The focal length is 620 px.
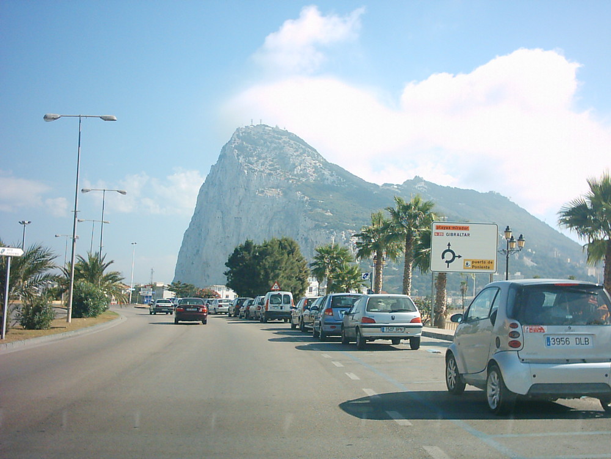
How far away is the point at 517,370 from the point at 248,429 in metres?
3.30

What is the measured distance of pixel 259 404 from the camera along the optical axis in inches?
343

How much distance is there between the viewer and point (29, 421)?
290 inches

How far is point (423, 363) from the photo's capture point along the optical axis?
14.7m

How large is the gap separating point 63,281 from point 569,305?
78.0 feet

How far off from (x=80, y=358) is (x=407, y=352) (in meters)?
8.79

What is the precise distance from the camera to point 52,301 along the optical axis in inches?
1035

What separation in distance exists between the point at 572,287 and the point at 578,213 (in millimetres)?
20454

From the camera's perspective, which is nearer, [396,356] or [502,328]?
[502,328]

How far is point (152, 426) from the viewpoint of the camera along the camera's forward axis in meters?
7.23

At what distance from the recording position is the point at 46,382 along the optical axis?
1069 centimetres

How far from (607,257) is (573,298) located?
19155 mm

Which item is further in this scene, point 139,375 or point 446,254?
point 446,254

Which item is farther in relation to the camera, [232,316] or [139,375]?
[232,316]

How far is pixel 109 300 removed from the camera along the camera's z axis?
144 feet

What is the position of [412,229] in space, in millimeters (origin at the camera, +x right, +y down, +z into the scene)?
(6651, 19, 38469)

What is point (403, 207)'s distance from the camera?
38.8 metres

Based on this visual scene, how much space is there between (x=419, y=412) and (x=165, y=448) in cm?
353

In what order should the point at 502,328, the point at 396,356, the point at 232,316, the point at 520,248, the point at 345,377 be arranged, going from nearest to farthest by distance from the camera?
1. the point at 502,328
2. the point at 345,377
3. the point at 396,356
4. the point at 520,248
5. the point at 232,316

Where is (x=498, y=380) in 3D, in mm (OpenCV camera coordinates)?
(2445, 1918, 7867)

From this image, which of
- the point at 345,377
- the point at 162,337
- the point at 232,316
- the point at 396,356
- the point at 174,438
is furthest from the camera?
the point at 232,316

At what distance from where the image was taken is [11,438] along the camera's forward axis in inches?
256

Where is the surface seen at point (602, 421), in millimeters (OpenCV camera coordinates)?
(3703, 2391, 7742)
